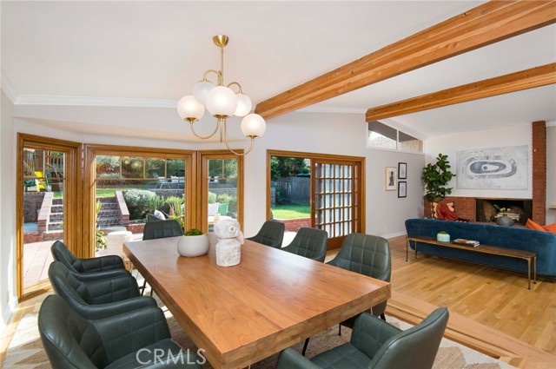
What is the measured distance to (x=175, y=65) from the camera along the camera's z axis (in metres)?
2.48

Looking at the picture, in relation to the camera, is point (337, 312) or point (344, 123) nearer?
point (337, 312)

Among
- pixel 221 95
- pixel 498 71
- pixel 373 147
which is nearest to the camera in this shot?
pixel 221 95

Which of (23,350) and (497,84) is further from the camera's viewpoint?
(497,84)

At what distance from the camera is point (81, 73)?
2484 millimetres

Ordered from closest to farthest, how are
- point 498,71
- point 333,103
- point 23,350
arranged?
point 23,350
point 498,71
point 333,103

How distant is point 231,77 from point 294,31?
106cm

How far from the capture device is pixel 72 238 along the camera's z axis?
3.65 metres

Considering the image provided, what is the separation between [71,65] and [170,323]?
245 cm

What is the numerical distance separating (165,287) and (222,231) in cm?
51

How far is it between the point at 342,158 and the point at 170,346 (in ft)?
15.4

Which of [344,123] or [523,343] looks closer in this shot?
[523,343]

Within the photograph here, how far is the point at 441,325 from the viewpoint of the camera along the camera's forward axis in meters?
0.97

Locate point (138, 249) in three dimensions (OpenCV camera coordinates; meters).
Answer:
(-1.26, 0.59, 2.48)

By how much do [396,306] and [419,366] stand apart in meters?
2.15

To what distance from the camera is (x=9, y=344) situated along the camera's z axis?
2.22m

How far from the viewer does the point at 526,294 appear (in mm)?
3197

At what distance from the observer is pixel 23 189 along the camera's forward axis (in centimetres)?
307

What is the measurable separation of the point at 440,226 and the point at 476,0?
3.46 meters

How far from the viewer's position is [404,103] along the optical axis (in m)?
4.98

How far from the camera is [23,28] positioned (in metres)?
1.77

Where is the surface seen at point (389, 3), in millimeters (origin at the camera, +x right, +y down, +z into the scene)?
(727, -1183, 1782)

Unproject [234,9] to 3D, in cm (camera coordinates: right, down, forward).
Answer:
(-27, -110, 172)
